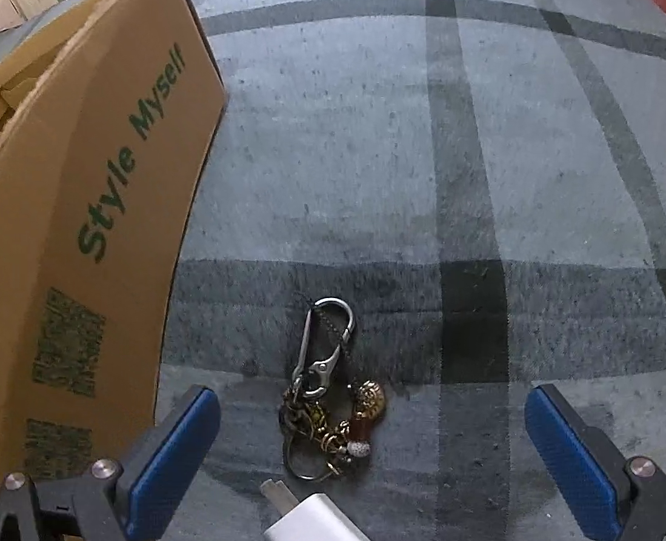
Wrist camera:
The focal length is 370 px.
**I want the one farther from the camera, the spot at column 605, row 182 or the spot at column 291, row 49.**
the spot at column 291, row 49

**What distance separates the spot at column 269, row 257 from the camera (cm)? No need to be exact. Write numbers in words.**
eighteen centimetres

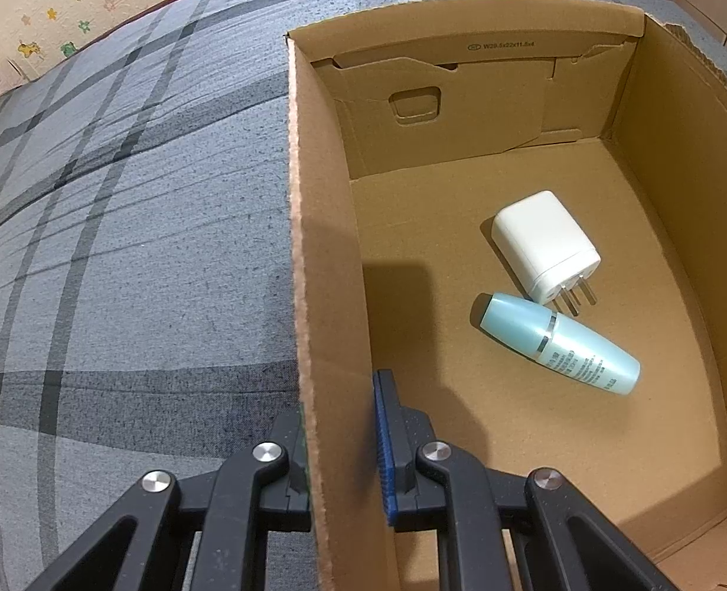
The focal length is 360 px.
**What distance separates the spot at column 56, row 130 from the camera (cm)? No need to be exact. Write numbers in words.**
forty centimetres

